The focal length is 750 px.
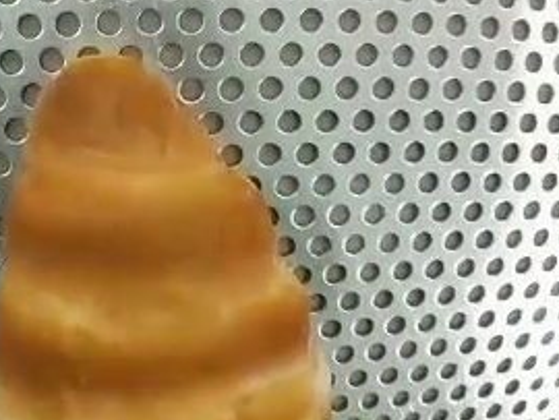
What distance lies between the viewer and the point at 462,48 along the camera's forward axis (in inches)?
6.17

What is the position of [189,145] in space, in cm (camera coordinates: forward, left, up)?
(12.6, 1.5, 1.1)

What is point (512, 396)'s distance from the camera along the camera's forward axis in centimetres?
19.1

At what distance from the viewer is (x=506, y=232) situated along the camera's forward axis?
17.4cm

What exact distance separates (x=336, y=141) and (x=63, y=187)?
6.3cm

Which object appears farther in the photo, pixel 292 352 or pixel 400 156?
pixel 400 156

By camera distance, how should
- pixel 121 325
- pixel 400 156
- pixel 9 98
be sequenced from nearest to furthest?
pixel 121 325 < pixel 9 98 < pixel 400 156

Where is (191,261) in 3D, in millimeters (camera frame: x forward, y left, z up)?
(121, 14, -8)

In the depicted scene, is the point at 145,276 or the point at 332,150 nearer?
the point at 145,276

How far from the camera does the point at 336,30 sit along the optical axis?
15.0 centimetres

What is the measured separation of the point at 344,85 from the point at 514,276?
0.065 metres

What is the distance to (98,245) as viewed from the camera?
4.63 inches

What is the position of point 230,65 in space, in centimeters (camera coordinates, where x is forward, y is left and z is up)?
(14.8, 0.9, 2.9)

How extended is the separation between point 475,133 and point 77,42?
0.088m

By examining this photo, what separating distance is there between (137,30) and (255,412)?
0.248 ft

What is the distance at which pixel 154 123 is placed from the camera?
0.404ft

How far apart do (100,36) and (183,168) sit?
37 mm

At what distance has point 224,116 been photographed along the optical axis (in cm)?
15.1

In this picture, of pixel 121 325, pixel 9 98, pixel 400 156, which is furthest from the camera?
pixel 400 156

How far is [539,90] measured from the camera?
16.6 centimetres

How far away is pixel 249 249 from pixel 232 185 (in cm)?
1.2

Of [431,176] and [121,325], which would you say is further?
[431,176]

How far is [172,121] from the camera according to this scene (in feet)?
0.412
